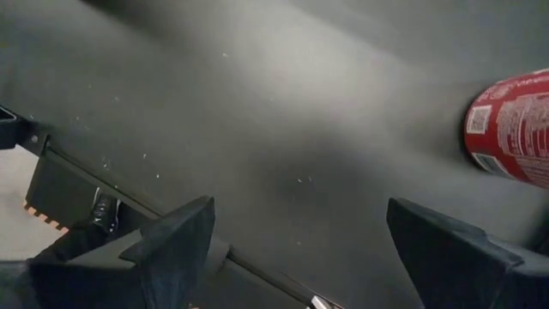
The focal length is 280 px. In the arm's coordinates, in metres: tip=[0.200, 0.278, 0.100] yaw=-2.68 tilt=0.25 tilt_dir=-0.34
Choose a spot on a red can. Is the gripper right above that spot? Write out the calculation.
Red can: pixel (508, 114)
Spot straight below the gripper: (314, 157)
Error right in the image ≈ 0.101 m
Error up in the image ≈ 0.033 m
Image right, in the arm's axes = (cos(yaw), sin(yaw)) = (cos(-2.68), sin(-2.68)) = (-0.895, -0.445)
Image up, in the arm's axes = (-sin(yaw), cos(yaw)) = (0.445, -0.895)
Move = error right × image right + error up × image up = 0.101 × (-0.895, -0.445) + 0.033 × (0.445, -0.895) = (-0.076, -0.074) m
Goal = tip + move = (0.200, 0.278) + (-0.076, -0.074) = (0.124, 0.204) m
Distance to move = √((-0.076)² + (-0.074)²) = 0.106 m
Lined up (within 0.02 m)? 0.106 ≥ 0.02, so no
